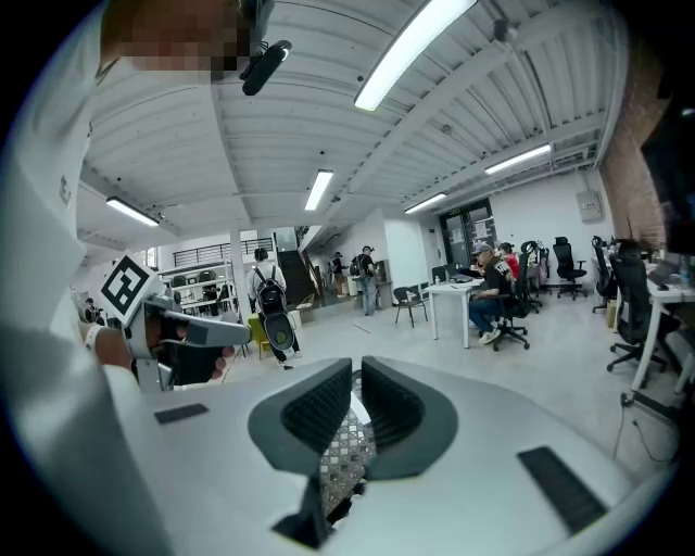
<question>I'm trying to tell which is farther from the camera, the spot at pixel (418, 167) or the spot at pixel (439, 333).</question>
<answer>The spot at pixel (418, 167).</answer>
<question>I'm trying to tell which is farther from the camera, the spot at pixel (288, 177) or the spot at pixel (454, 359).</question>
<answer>The spot at pixel (288, 177).</answer>
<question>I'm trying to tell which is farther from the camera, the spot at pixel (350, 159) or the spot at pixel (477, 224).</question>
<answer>The spot at pixel (477, 224).</answer>
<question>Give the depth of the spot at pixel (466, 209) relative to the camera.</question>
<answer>Around 4.08 meters.</answer>
